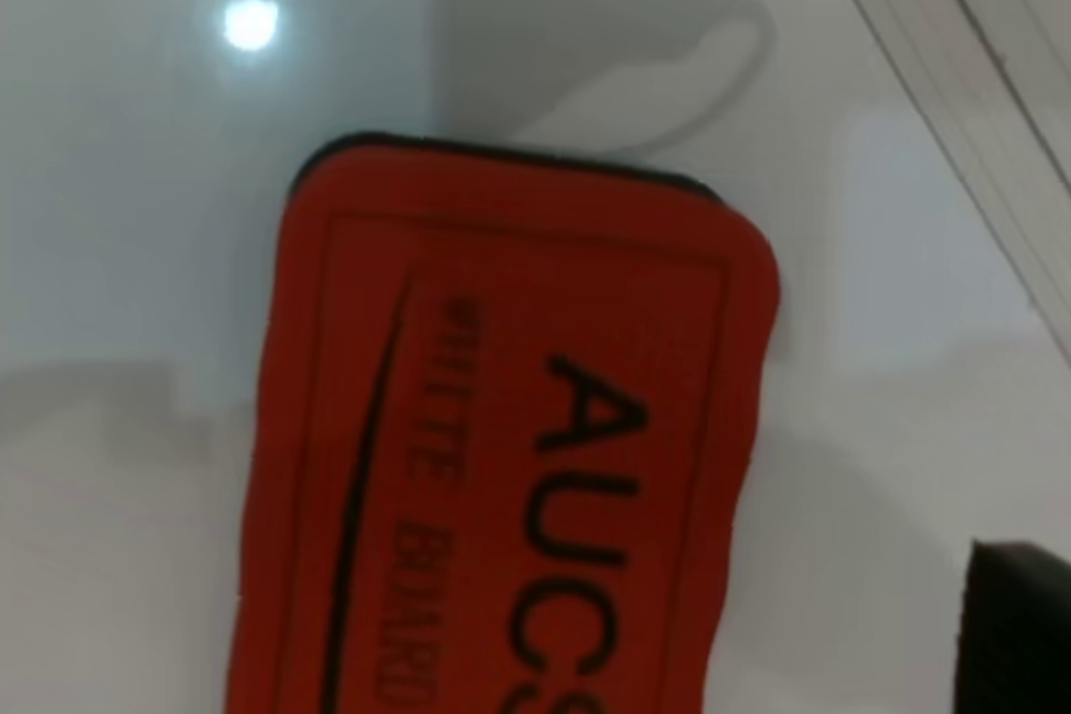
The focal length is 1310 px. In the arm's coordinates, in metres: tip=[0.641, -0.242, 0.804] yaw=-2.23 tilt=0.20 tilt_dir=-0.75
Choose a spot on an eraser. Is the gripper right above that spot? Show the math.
Eraser: pixel (489, 502)
Spot straight below the gripper: (433, 474)
Gap right in the image ≈ 0.007 m
Gap up in the image ≈ -0.003 m
Image right, in the arm's axes = (cos(yaw), sin(yaw)) = (cos(-2.23), sin(-2.23)) = (-0.612, -0.790)
Image up, in the arm's axes = (-sin(yaw), cos(yaw)) = (0.790, -0.612)
Move = gap right × image right + gap up × image up = 0.007 × (-0.612, -0.790) + (-0.003) × (0.790, -0.612) = (-0.007, -0.004) m
Target = tip + move = (0.641, -0.242) + (-0.007, -0.004) = (0.634, -0.246) m
Length of the move = √((-0.007)² + (-0.004)²) = 0.008 m
Lined up (within 0.02 m)? 0.008 < 0.02, so yes
